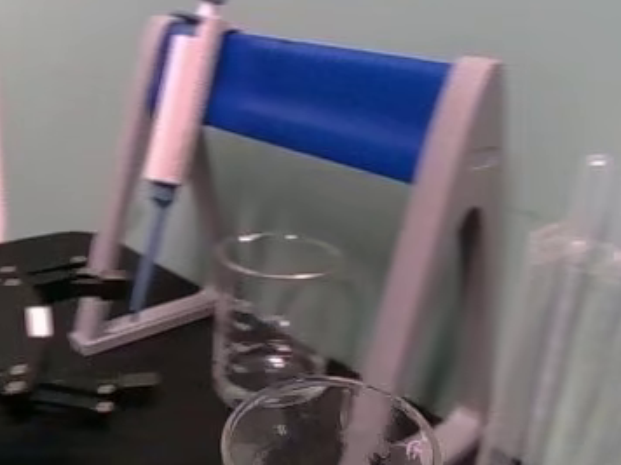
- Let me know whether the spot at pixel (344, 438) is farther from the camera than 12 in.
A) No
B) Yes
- A
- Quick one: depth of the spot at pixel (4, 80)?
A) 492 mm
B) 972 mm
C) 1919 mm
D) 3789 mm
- B
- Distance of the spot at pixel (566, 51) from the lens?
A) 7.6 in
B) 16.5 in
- B
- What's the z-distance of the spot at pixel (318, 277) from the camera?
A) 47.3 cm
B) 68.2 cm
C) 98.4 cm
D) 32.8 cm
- A
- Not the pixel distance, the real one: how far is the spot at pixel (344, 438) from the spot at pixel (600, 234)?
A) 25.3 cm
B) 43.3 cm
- A
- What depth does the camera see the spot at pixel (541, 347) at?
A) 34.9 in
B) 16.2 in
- B
